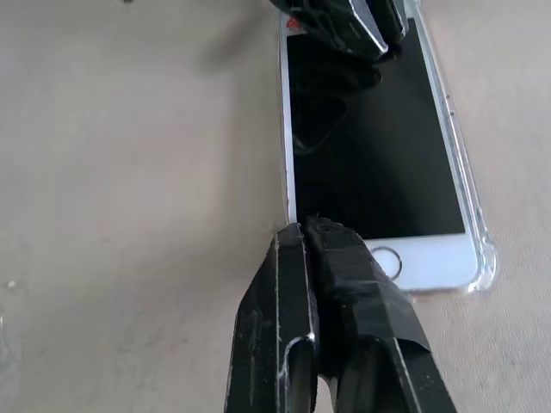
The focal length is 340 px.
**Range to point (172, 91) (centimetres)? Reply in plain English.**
I'd say 14.2 cm.

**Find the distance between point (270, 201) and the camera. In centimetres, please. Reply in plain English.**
It's 11.7 cm away.

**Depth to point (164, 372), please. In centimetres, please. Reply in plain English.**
Looks like 10.7 cm.

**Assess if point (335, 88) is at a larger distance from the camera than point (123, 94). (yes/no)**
no

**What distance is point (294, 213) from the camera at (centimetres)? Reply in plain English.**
That's 10.4 cm.

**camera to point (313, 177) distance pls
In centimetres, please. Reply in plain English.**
Roughly 10.8 cm.

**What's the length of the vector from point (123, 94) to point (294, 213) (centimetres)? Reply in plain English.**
9.7 cm

